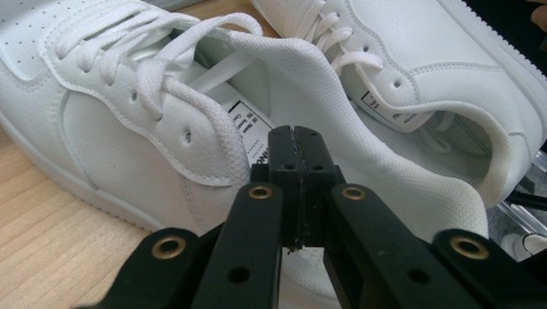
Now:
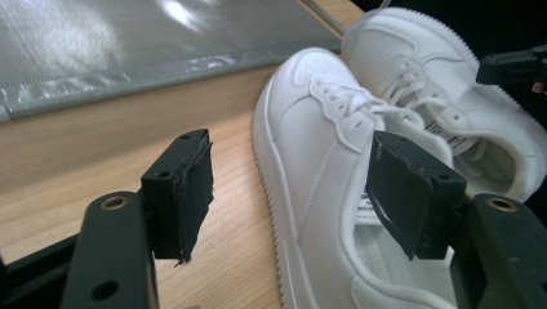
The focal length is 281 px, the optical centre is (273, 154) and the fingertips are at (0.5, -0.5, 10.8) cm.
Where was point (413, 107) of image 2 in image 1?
[338, 69]
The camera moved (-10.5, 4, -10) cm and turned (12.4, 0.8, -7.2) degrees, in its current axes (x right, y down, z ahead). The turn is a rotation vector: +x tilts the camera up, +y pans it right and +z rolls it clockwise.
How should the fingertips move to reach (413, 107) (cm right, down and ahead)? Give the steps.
Same point in image 1: (338, 69)
Lens distortion: small
Corrected for the turn = (338, 69) rotated by (-12.4, -0.8, 7.2) degrees = (338, 140)
Parallax in x = 338 - 413 = -75 px
Pixels from centre = 338 - 273 = 65 px
Depth = (focal length * move right - pixels from centre * move ahead) / parallax = (281 * (-10.5) - 65 * (-10)) / (-75) = (-2950.5 - (-650)) / (-75) = -2300.5 / (-75) = 30.7 cm
Right of the camera = (x - centre x) * depth / focal length = (413 - 273) * 30.7 / 281 = 15.3 cm
Down from the camera = (y - centre y) * depth / focal length = (107 - 154) * 30.7 / 281 = -5.1 cm
Offset = (right, down, depth) - fingertips = (15.3, -5.1, 30.7) - (0.5, -0.5, 10.8) = (14.8, -4.6, 19.9) cm
Between the fingers? no
